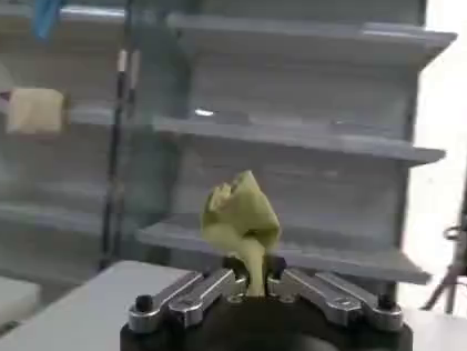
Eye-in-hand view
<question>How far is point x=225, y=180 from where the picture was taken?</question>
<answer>148.9cm from the camera.</answer>
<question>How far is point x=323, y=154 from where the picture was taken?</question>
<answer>144.4cm from the camera.</answer>
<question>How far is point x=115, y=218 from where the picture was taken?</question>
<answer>107.4cm from the camera.</answer>
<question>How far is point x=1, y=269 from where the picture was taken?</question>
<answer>158.4cm from the camera.</answer>
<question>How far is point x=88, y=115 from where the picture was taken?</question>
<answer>118.9cm from the camera.</answer>
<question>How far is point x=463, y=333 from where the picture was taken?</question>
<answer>54.3cm from the camera.</answer>
